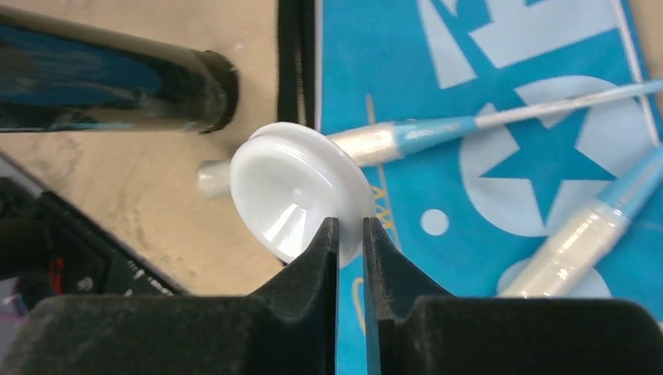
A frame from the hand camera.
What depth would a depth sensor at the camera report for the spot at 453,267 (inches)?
10.3 inches
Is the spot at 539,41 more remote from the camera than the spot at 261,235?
yes
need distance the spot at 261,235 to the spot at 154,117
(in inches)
6.2 inches
